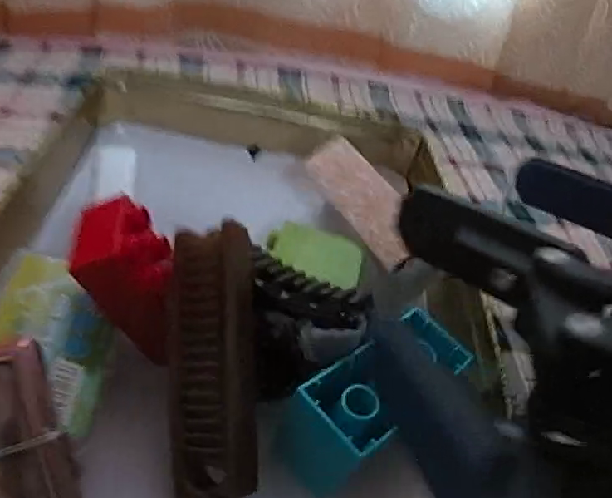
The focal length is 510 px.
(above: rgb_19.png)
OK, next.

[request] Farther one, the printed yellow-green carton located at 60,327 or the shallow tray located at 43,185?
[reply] My answer is the shallow tray.
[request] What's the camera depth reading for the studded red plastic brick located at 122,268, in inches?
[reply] The studded red plastic brick located at 122,268 sits about 6.0 inches away.
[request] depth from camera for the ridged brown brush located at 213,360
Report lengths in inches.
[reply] The camera is 5.7 inches from the ridged brown brush located at 213,360.
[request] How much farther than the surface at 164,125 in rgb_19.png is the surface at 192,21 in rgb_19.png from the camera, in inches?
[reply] Roughly 5.4 inches.
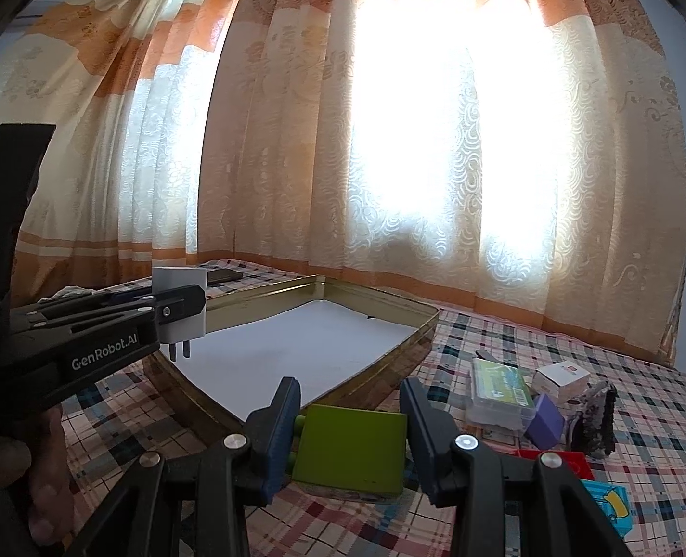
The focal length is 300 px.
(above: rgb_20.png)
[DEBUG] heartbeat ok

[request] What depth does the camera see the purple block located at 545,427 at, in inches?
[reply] Depth: 6.7 inches.
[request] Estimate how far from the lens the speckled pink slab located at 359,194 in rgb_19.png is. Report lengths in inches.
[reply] Close to 9.1 inches.
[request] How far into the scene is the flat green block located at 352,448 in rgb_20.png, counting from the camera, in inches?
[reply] Its depth is about 3.4 inches.
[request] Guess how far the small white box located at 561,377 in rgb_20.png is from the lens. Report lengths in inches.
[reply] 9.6 inches.
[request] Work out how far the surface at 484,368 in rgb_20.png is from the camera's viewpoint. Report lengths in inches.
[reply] The depth is 8.9 inches.
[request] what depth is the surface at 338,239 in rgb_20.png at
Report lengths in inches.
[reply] I'd say 23.9 inches.
